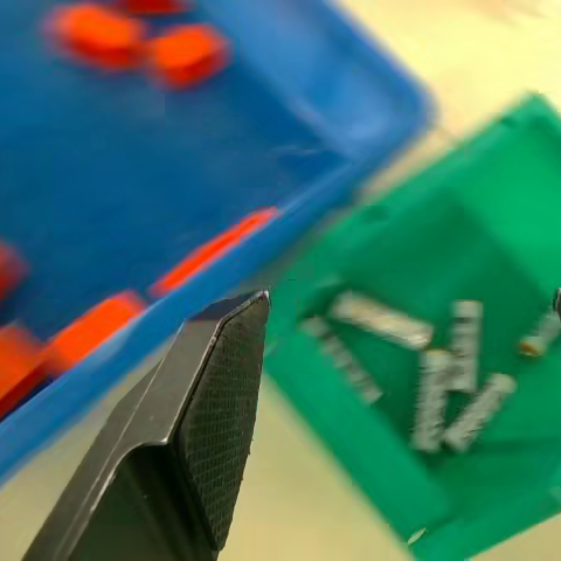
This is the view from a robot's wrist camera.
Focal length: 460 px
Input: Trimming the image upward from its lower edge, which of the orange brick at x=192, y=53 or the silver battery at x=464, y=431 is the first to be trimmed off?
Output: the silver battery
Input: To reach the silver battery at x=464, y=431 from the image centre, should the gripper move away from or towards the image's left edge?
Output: away from
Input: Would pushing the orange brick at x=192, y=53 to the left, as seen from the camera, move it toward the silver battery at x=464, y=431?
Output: no
